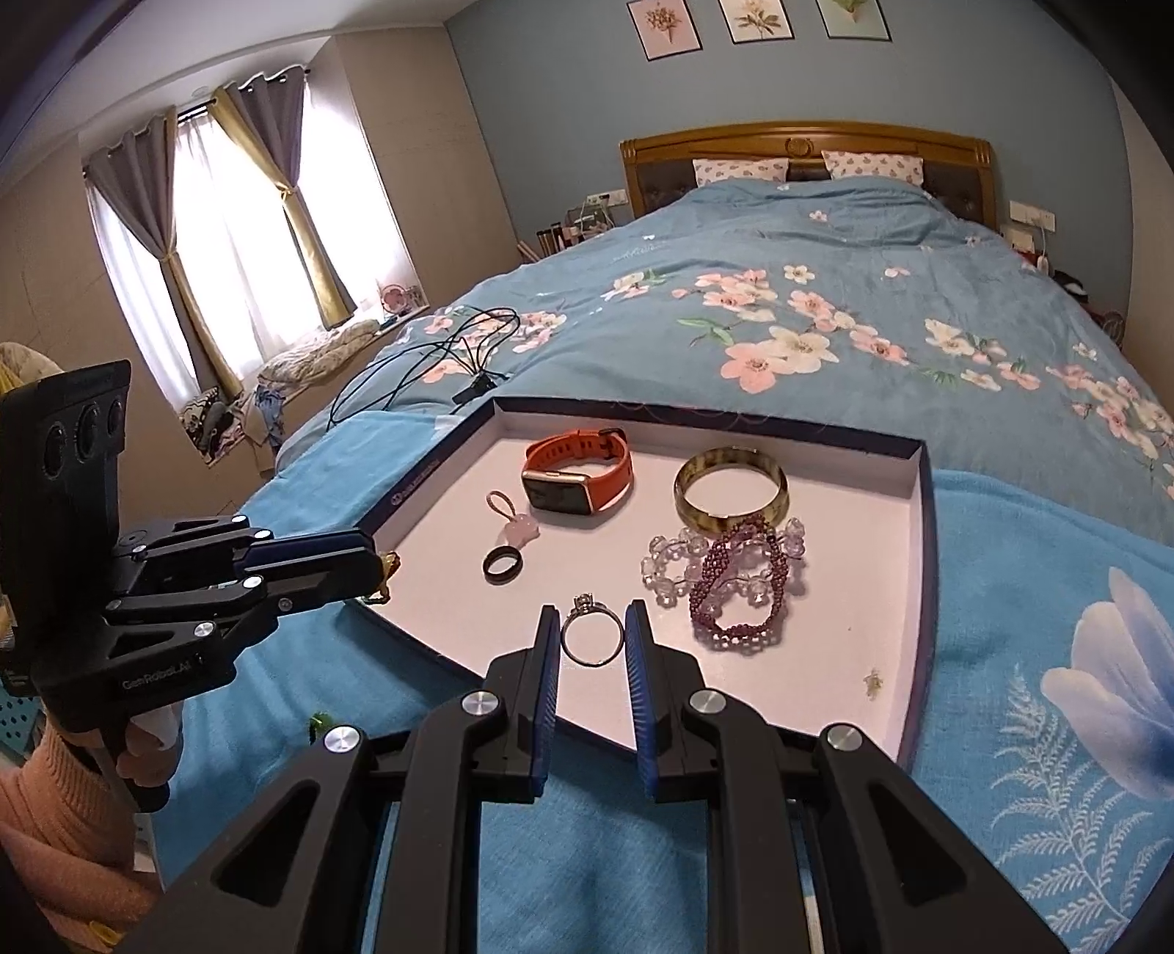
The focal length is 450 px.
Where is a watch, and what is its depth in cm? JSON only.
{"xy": [564, 492], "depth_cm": 24.7}
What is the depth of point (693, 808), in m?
0.13
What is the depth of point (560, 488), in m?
0.25
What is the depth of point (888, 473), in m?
0.20
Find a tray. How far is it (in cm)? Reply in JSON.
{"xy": [862, 597], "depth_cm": 17.0}
